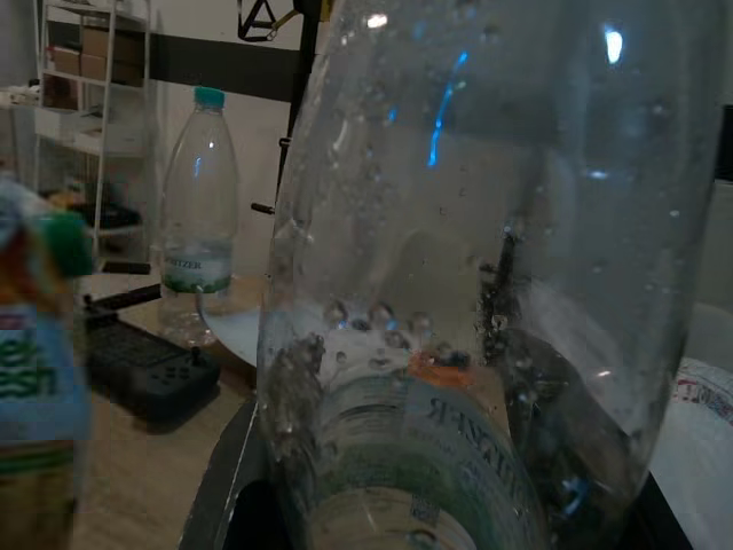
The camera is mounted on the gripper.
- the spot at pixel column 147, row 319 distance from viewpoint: 0.549 meters.
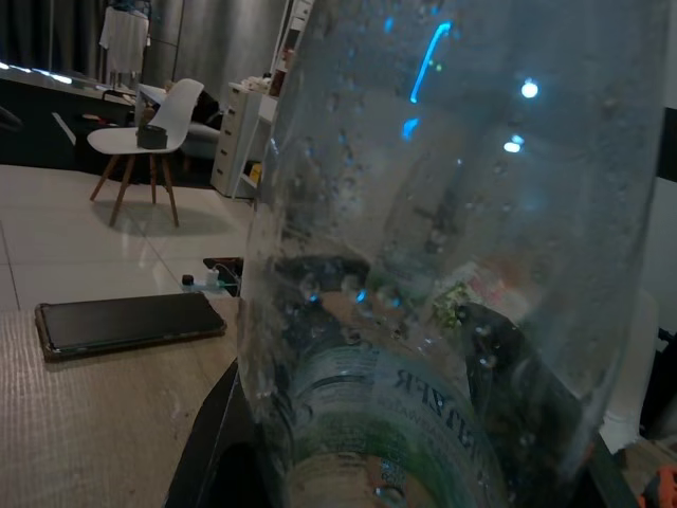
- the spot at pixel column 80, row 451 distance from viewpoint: 0.289 meters.
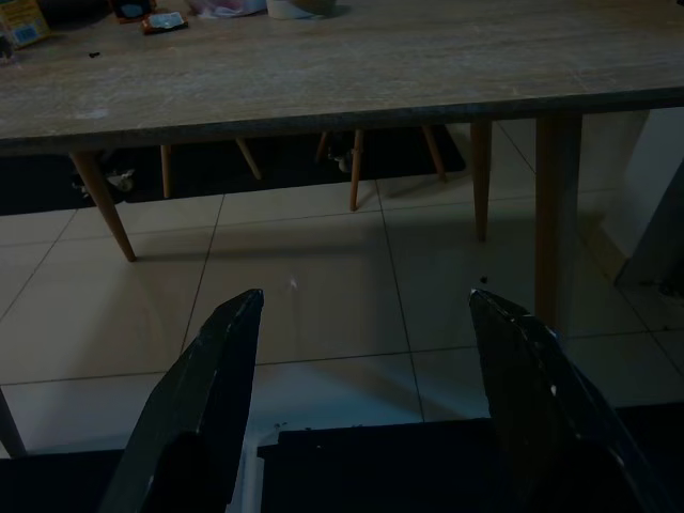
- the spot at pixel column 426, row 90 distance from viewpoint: 0.380 meters.
